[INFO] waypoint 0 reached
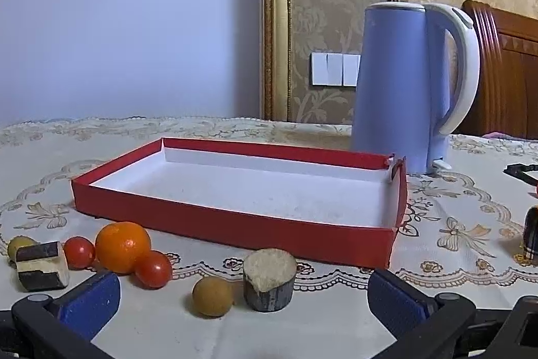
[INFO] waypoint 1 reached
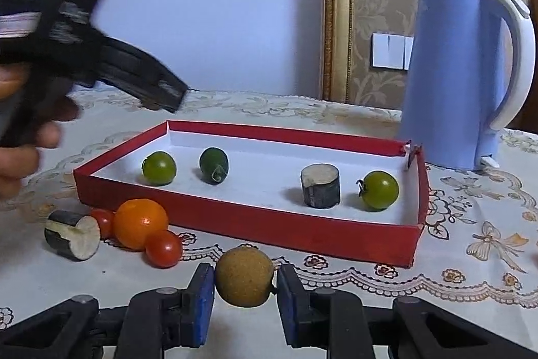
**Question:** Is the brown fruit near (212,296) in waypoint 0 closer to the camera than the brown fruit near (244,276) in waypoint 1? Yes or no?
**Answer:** no

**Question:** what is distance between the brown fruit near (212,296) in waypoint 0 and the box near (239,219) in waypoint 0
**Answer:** ~8.4 cm

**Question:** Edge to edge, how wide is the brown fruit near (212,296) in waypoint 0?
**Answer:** ~2.7 cm

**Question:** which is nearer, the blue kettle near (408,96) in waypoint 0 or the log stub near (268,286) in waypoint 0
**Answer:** the log stub

